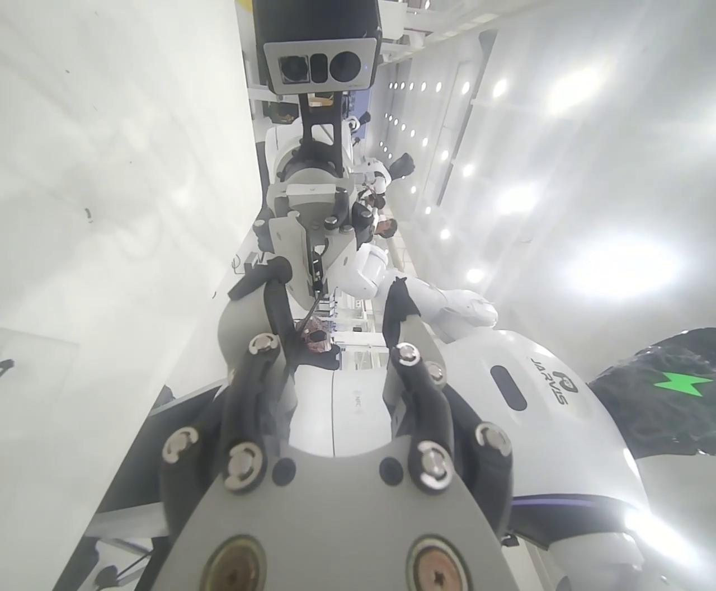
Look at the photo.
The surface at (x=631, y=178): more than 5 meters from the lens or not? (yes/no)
No.

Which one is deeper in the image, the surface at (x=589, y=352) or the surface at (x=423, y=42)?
The surface at (x=423, y=42).

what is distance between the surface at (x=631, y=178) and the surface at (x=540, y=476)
4.35 meters.

